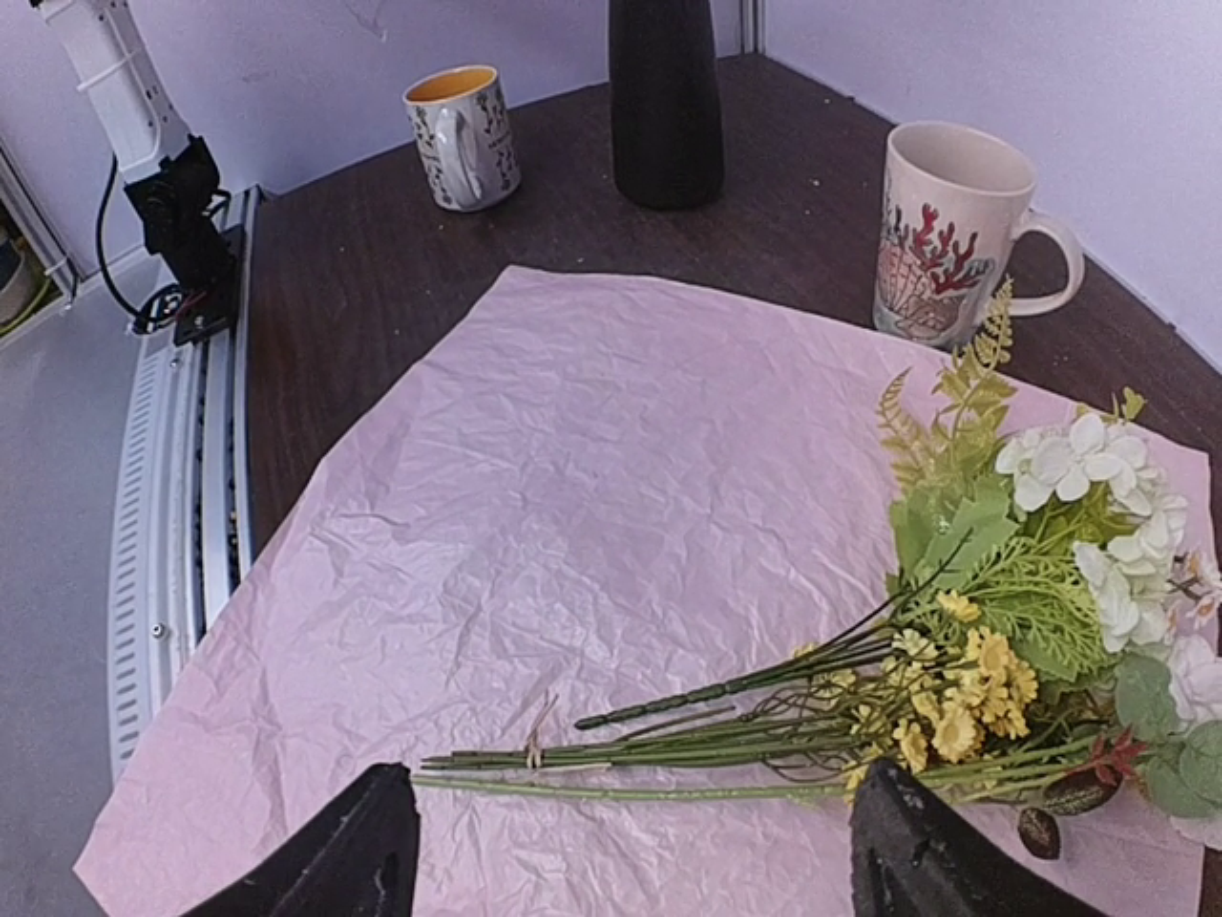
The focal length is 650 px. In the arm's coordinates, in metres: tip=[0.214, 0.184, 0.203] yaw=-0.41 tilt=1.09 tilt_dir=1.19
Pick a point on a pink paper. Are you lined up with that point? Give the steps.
Pink paper: at (617, 497)
Going straight down, the gripper lands at: (660, 860)
Gap right in the picture ≈ -0.017 m
Gap up in the picture ≈ 0.190 m
Picture right, in the arm's axes = (cos(yaw), sin(yaw)) = (cos(-0.41), sin(-0.41)) = (0.917, -0.399)
Picture up, in the arm's axes = (-sin(yaw), cos(yaw)) = (0.399, 0.917)
Move = gap right × picture right + gap up × picture up = -0.017 × (0.917, -0.399) + 0.190 × (0.399, 0.917) = (0.060, 0.181) m
New position = tip + move = (0.214, 0.184) + (0.060, 0.181) = (0.274, 0.365) m
Distance to move = √(0.060² + 0.181²) = 0.191 m
Lined up (within 0.02 m)? 0.191 ≥ 0.02, so no
